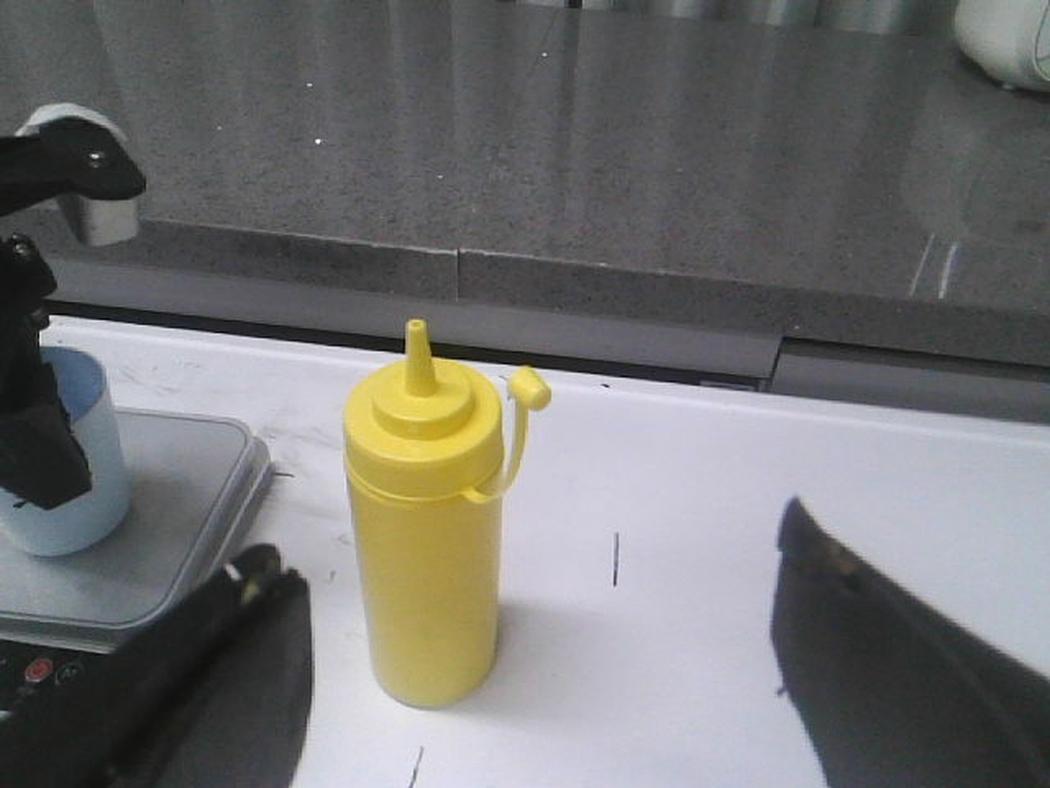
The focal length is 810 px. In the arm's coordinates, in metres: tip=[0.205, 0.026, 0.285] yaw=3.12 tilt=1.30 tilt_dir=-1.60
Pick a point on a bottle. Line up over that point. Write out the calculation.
Bottle: pixel (429, 560)
Spot straight below the gripper: below the picture
Gap right in the picture: about -0.038 m
Gap up in the picture: about 0.136 m
Picture right, in the arm's axes = (cos(yaw), sin(yaw)) = (cos(3.12), sin(3.12)) = (-1.000, 0.022)
Picture up, in the arm's axes = (-sin(yaw), cos(yaw)) = (-0.022, -1.000)
Move = gap right * picture right + gap up * picture up = -0.038 * (-1.000, 0.022) + 0.136 * (-0.022, -1.000) = (0.035, -0.137) m
Goal = tip + move = (0.205, 0.026) + (0.035, -0.137) = (0.240, -0.111) m
Distance to move = sqrt(0.035^2 + (-0.137)^2) = 0.141 m
Lined up to begin with (within 0.02 m)? 0.141 >= 0.02, so no
